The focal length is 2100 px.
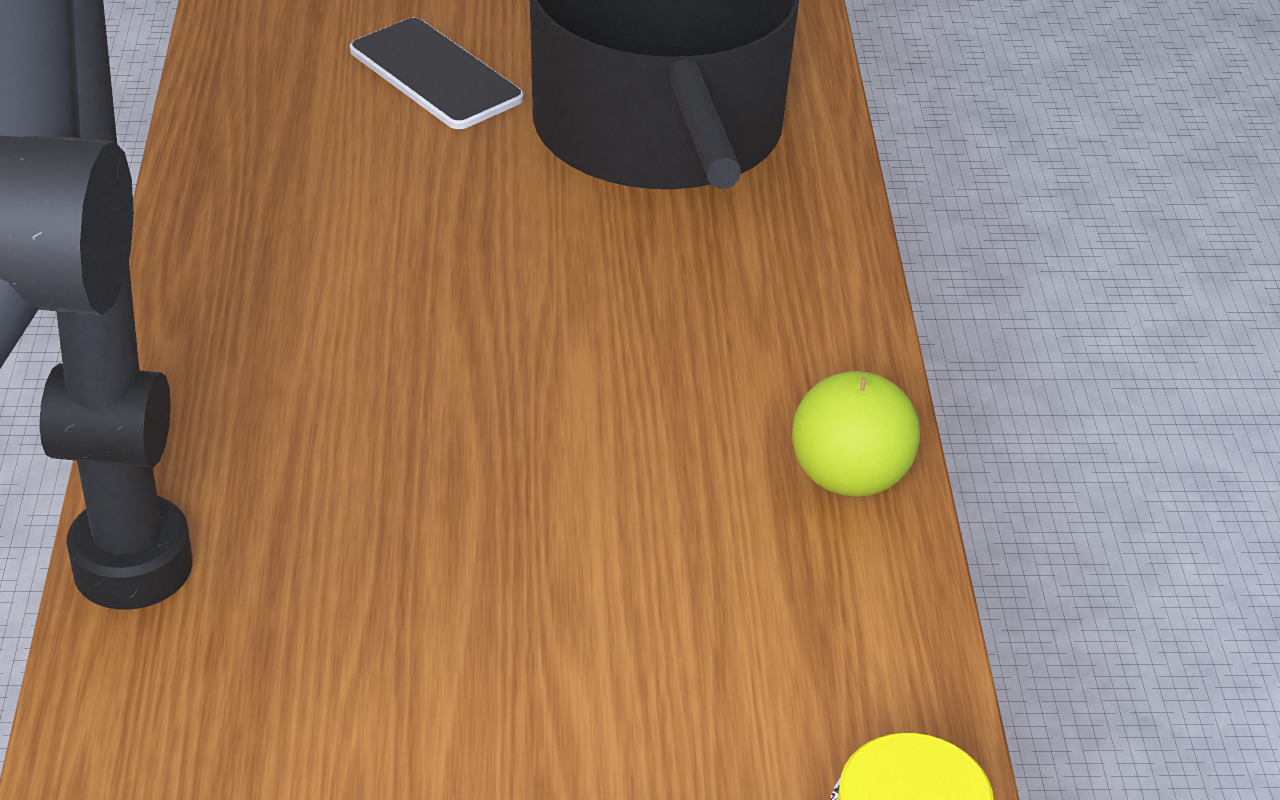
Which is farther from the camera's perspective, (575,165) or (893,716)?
(575,165)

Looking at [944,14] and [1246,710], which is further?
[944,14]

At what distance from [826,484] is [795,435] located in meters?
0.036

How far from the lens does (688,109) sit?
55.49 inches

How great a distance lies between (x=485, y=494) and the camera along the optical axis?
1.305 meters

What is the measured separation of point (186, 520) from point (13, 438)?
114.2cm

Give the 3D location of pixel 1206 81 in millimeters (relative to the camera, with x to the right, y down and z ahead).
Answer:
(789, -444, 2924)

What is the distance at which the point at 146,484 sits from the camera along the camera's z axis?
46.70 inches

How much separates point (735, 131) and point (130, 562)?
1.871ft

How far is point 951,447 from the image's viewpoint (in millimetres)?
2344

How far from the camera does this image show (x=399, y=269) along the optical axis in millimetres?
1468

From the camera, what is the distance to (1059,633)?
7.026ft

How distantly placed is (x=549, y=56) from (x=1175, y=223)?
1371 mm

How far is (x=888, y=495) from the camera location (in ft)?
4.324

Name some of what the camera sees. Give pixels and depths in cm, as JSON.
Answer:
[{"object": "phone", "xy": [436, 73], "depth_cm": 163.9}]

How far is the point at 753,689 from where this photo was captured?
1196 millimetres

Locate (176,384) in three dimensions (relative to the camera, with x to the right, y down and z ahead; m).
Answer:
(-0.303, -0.010, 1.370)

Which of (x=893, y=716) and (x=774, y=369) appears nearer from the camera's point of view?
(x=893, y=716)
